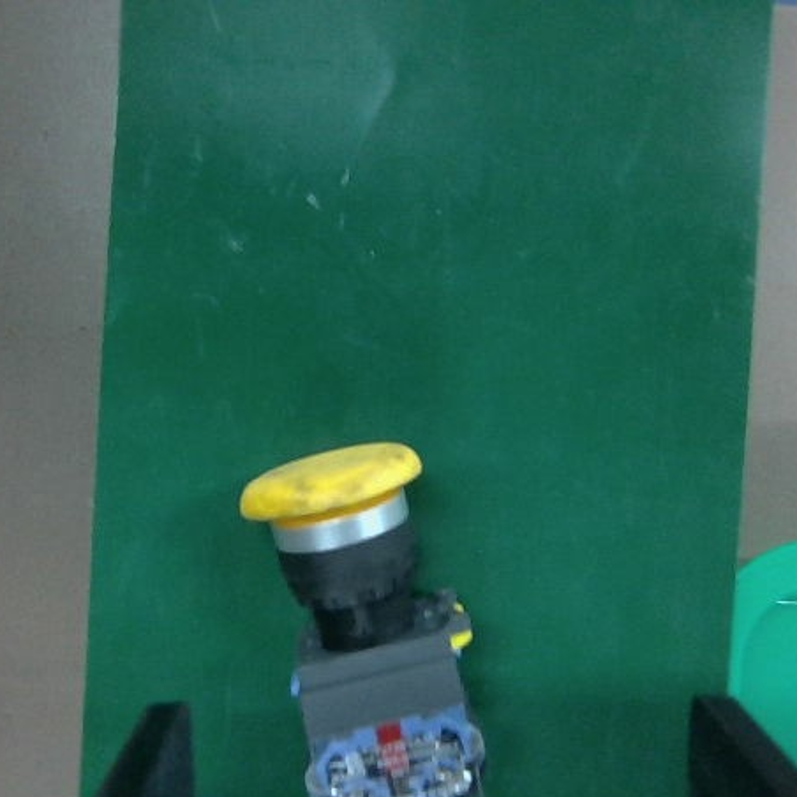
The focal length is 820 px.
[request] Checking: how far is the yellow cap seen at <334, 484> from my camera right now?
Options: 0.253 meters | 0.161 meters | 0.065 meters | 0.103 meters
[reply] 0.161 meters
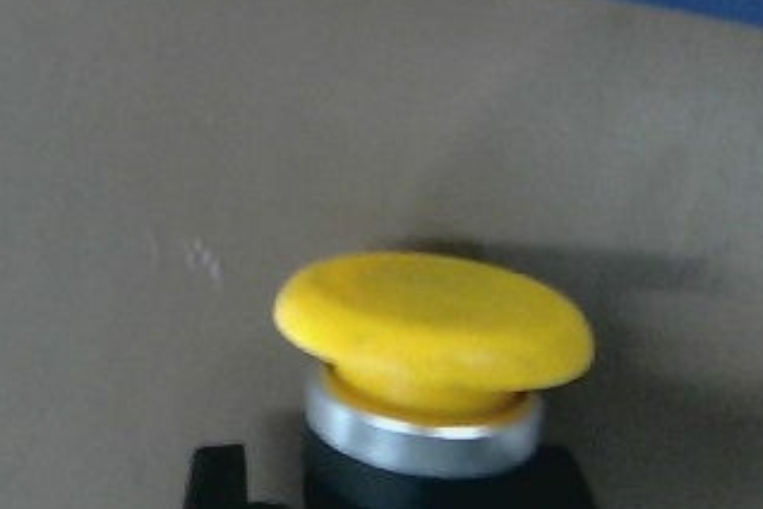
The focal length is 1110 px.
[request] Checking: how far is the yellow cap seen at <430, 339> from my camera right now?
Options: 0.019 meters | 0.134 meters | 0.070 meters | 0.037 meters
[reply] 0.134 meters
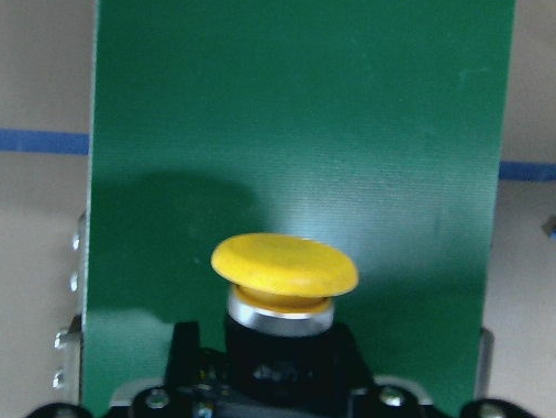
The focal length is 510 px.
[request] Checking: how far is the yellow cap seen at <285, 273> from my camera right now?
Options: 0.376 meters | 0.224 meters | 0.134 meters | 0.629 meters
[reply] 0.134 meters
